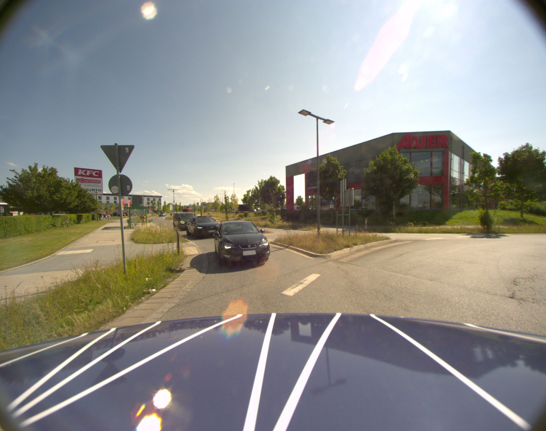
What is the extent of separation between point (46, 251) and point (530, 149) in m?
39.9

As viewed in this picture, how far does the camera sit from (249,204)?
45309 mm

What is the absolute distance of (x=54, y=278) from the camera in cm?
563

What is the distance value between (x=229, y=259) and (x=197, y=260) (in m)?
3.01

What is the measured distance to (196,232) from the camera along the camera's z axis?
14.2m

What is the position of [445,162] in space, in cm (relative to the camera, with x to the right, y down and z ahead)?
(2328, -750, 2599)

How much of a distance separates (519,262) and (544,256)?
1.99 m

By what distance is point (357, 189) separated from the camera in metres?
30.6

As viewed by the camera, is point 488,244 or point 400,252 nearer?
point 400,252

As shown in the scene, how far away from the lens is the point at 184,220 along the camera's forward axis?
70.2ft

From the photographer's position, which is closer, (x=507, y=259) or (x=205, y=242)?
(x=507, y=259)

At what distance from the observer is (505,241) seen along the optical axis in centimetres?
1008

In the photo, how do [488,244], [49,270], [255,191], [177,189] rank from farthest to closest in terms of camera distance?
1. [177,189]
2. [255,191]
3. [488,244]
4. [49,270]

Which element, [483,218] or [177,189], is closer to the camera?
[483,218]

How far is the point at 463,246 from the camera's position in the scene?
8.79 m

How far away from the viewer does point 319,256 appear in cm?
706

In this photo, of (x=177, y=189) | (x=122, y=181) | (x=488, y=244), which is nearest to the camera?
(x=122, y=181)

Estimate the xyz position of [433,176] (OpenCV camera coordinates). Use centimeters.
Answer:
(2169, -561, 2605)

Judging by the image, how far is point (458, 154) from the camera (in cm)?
2819

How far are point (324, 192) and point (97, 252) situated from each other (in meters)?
23.5

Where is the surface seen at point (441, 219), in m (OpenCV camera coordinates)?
(18.07, 0.17, 20.68)

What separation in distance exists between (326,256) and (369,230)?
11.5 m

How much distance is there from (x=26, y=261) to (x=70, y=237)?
9.08m
